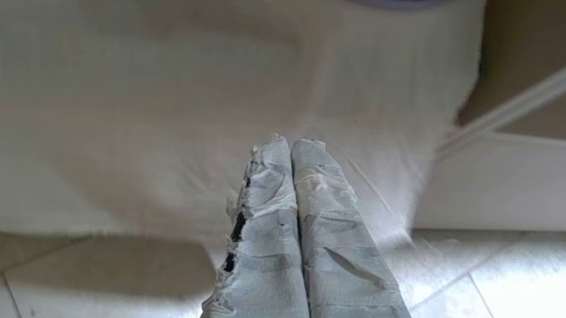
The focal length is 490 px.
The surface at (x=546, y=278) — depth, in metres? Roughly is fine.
1.04 m
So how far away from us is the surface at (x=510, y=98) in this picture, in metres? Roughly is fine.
0.42 m
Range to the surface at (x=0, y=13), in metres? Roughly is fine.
0.27 m
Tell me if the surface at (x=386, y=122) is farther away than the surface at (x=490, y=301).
no
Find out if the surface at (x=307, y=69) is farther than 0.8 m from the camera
no
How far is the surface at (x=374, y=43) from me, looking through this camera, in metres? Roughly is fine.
0.38 m
